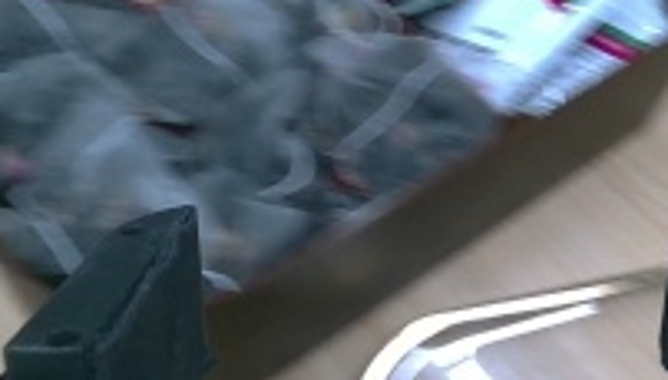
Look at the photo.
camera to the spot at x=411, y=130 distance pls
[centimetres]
Depth: 19.1 centimetres.

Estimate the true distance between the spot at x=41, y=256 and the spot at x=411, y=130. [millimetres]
95 millimetres or so.

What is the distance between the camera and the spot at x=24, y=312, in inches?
That's 8.2 inches.

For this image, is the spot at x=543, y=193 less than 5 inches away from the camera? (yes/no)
No

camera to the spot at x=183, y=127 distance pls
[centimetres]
Looks like 18.6 centimetres.

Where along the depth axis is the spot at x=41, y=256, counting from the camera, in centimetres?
The depth is 15.6 centimetres.

